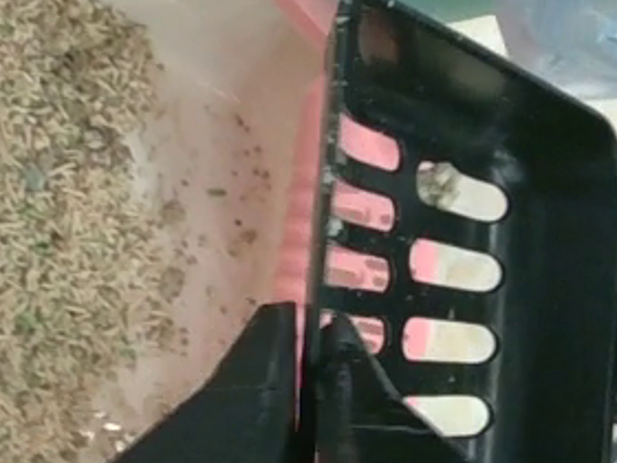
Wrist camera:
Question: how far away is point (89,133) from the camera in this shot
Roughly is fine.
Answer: 393mm.

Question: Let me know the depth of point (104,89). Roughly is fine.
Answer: 397mm.

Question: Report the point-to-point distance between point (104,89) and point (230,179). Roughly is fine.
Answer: 78mm.

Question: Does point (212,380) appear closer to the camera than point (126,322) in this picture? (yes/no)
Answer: Yes.

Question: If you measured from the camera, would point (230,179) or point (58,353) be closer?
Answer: Point (58,353).

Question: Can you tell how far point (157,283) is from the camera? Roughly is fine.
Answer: 414mm.

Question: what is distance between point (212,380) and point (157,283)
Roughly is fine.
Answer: 307mm.

